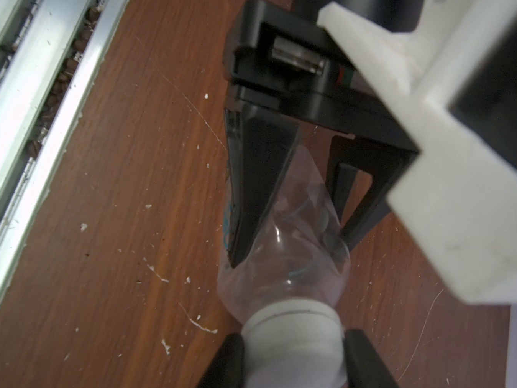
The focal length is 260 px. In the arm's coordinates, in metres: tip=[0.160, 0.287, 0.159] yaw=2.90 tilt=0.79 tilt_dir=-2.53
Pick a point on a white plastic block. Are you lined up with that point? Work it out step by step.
White plastic block: pixel (480, 213)
Going straight down, the gripper lands at: (285, 345)
Gap right in the picture ≈ -0.001 m
Gap up in the picture ≈ 0.043 m
Picture right, in the arm's axes = (cos(yaw), sin(yaw)) = (cos(2.90), sin(2.90)) = (-0.971, 0.239)
Picture up, in the arm's axes = (-sin(yaw), cos(yaw)) = (-0.239, -0.971)
Move = gap right * picture right + gap up * picture up = -0.001 * (-0.971, 0.239) + 0.043 * (-0.239, -0.971) = (-0.009, -0.042) m
Target = tip + move = (0.160, 0.287) + (-0.009, -0.042) = (0.151, 0.245) m
Distance to move = sqrt((-0.009)^2 + (-0.042)^2) = 0.043 m
Lined up (within 0.02 m)? 0.043 >= 0.02, so no
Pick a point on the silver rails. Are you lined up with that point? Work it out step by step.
Silver rails: pixel (9, 145)
Going straight down, the gripper lands at: (285, 345)
Gap right in the picture ≈ -0.115 m
Gap up in the picture ≈ 0.088 m
Picture right, in the arm's axes = (cos(yaw), sin(yaw)) = (cos(2.90), sin(2.90)) = (-0.971, 0.239)
Picture up, in the arm's axes = (-sin(yaw), cos(yaw)) = (-0.239, -0.971)
Move = gap right * picture right + gap up * picture up = -0.115 * (-0.971, 0.239) + 0.088 * (-0.239, -0.971) = (0.091, -0.113) m
Target = tip + move = (0.160, 0.287) + (0.091, -0.113) = (0.251, 0.174) m
Distance to move = sqrt(0.091^2 + (-0.113)^2) = 0.145 m
Lined up (within 0.02 m)? 0.145 >= 0.02, so no
